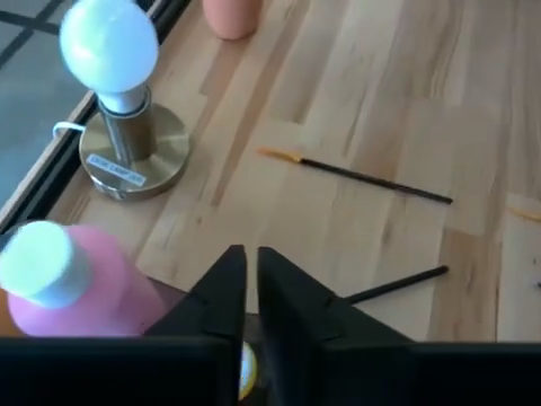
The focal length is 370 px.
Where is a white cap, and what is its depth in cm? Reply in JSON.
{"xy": [42, 268], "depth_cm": 12.3}
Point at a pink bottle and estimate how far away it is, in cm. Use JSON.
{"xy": [82, 294], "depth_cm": 13.8}
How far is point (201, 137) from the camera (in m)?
0.35
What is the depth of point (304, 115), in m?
0.36
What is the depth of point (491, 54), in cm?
37.5
